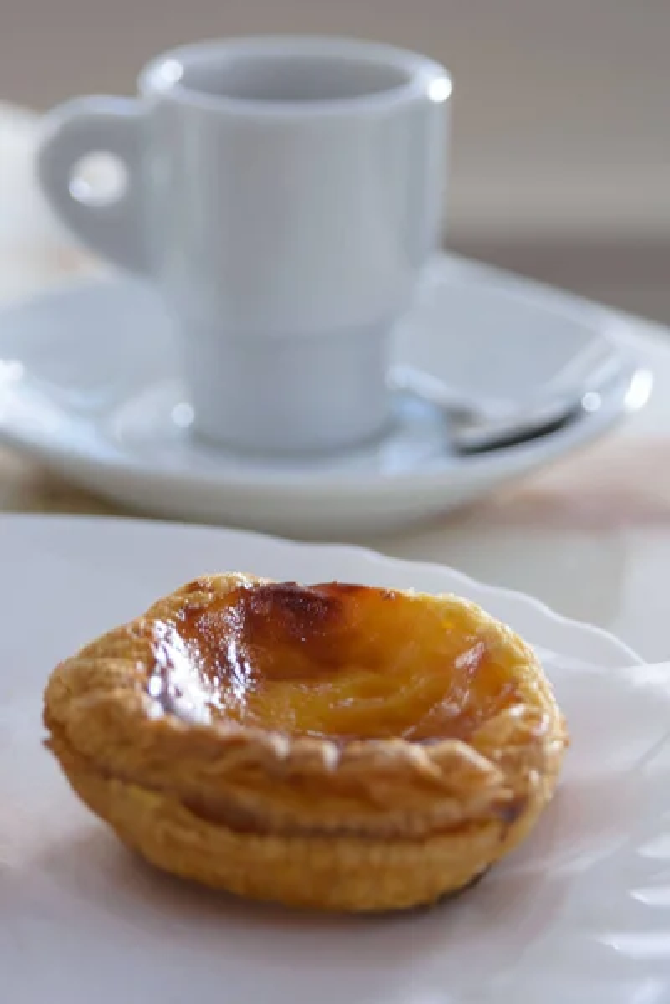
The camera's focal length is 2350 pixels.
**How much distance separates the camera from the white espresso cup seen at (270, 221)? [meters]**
Roughly 0.451 m from the viewpoint.

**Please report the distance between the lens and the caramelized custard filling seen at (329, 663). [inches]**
Approximately 13.1 in.

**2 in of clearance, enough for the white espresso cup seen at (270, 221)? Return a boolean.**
false

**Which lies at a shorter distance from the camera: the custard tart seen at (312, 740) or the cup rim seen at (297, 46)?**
The custard tart is closer.

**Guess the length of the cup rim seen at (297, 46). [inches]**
My estimate is 2.5 in.

